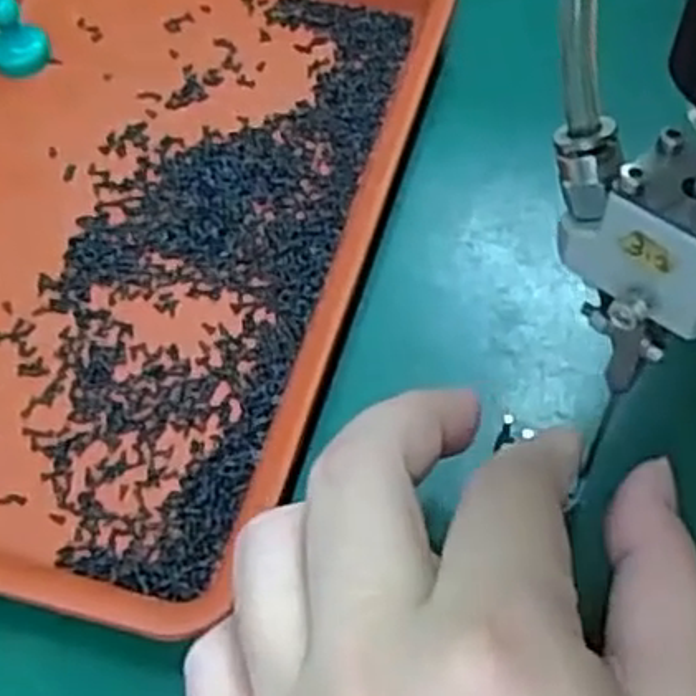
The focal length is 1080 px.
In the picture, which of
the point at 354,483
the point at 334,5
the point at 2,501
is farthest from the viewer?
the point at 334,5

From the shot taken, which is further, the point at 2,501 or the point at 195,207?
the point at 195,207

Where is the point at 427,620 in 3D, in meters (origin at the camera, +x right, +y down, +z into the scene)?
(0.014, 0.048, 0.189)

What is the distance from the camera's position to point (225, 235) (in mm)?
322

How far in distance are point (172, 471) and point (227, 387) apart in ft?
0.09

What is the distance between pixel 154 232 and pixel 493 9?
13.3cm

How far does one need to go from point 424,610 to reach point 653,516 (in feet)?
0.24

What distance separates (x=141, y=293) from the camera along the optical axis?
1.029ft

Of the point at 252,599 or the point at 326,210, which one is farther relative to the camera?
the point at 326,210

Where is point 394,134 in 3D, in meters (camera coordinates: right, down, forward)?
(0.014, -0.065, 0.327)

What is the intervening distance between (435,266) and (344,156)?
1.98 inches

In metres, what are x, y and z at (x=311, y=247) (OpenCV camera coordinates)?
(-0.011, -0.030, 0.317)

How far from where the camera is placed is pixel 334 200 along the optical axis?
12.95 inches

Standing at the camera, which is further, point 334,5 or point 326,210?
point 334,5

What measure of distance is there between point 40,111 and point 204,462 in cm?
13.6

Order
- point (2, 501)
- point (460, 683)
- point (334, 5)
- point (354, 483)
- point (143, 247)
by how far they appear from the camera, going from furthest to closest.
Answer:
point (334, 5), point (143, 247), point (2, 501), point (354, 483), point (460, 683)

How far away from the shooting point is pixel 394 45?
1.186 feet

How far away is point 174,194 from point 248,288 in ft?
0.14

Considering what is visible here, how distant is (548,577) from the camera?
0.19m

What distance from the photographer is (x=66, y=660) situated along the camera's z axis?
0.27 metres

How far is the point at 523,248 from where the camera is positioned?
32.1 cm

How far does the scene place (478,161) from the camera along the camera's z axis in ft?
1.10

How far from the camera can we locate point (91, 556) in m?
0.27
